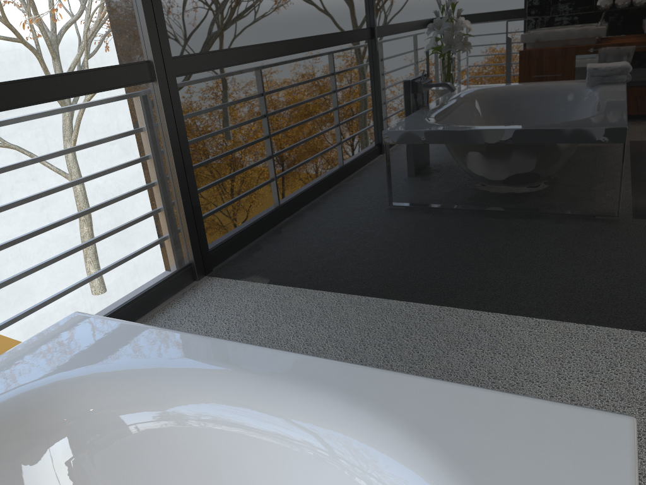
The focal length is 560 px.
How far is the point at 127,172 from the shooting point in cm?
433

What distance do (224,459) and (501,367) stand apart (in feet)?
3.71

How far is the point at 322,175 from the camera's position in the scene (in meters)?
2.37

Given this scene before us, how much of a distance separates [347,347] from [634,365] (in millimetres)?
976

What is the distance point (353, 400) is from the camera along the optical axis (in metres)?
1.03

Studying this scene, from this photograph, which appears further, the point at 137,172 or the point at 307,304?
the point at 137,172

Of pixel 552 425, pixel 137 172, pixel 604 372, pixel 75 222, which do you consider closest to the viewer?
pixel 552 425

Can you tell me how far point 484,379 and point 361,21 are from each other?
134 centimetres

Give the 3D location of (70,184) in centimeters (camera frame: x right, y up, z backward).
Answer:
(-252, 52, -557)

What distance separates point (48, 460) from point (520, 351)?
1.52 metres

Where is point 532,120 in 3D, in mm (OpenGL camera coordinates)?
(719, 398, -1924)

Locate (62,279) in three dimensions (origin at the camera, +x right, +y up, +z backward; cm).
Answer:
(-171, -28, -368)

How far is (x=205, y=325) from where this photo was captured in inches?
94.6

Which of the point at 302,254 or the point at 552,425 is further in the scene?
the point at 302,254

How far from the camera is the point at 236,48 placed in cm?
233

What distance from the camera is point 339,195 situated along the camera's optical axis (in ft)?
7.78

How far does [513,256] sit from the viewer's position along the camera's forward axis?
2.13 meters

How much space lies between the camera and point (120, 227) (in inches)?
227

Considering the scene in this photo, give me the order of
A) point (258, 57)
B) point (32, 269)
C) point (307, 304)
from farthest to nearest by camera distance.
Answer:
point (32, 269) → point (307, 304) → point (258, 57)

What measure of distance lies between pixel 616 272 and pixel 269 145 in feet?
4.74

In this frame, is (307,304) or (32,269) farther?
(32,269)

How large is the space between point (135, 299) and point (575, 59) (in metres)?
1.98

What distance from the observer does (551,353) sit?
76.8 inches
